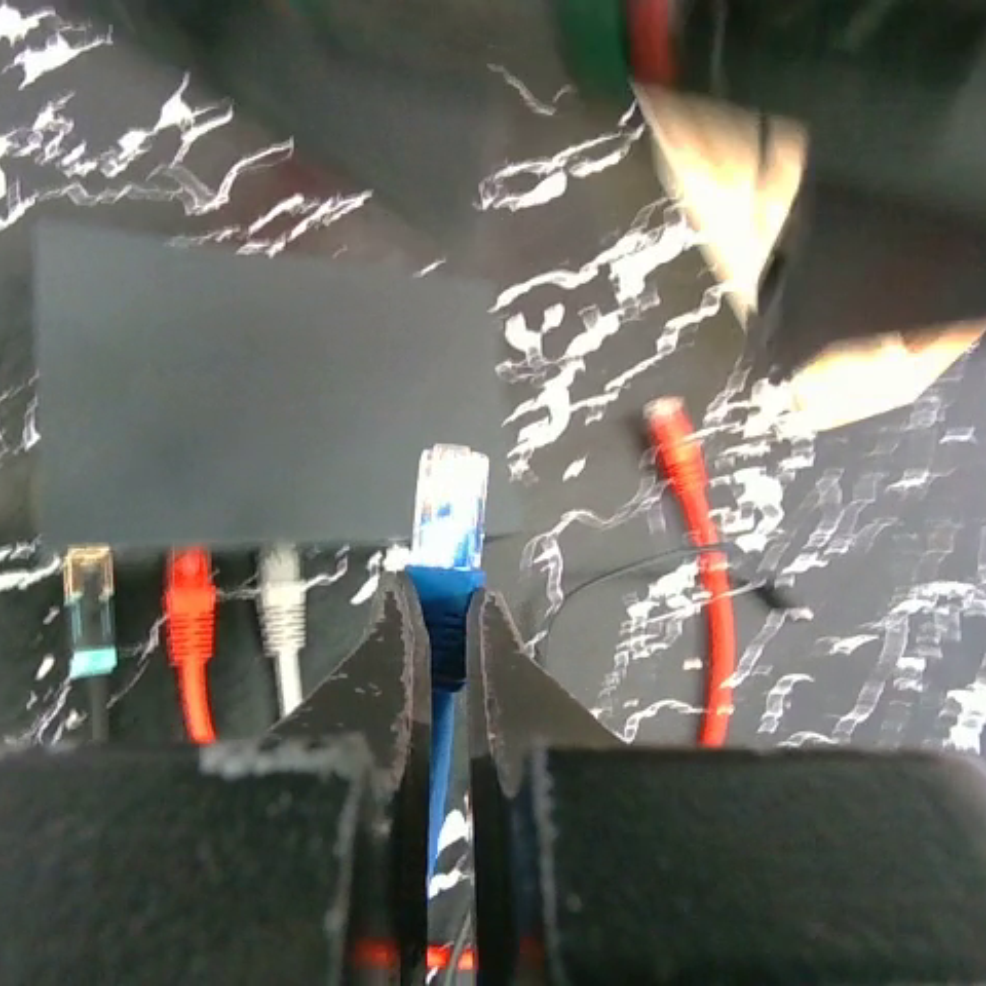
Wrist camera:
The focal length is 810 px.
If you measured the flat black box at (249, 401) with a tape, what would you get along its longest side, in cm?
15.5 centimeters

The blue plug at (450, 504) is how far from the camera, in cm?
14.3 centimeters

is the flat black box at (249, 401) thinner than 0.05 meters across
no

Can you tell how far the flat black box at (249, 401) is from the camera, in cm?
25.5 centimeters

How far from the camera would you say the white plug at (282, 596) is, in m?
0.256 meters

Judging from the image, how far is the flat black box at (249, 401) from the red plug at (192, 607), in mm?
66 millimeters

